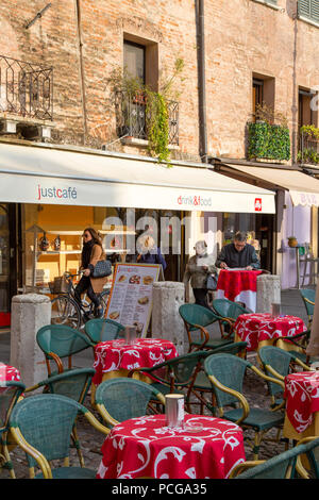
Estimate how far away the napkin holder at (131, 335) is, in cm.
615.2
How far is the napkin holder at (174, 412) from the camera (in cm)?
343.8
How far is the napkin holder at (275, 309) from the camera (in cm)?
762.1
